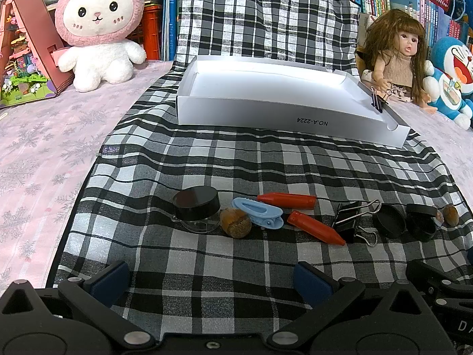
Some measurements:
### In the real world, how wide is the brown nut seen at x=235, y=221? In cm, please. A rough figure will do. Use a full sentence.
For the brown nut seen at x=235, y=221, the width is 2 cm.

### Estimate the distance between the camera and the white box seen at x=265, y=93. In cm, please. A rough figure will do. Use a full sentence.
The white box seen at x=265, y=93 appears at a camera distance of 35 cm.

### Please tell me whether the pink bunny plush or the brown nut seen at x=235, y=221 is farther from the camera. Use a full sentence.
Given the pink bunny plush and the brown nut seen at x=235, y=221, the farther one from the lens is the pink bunny plush.

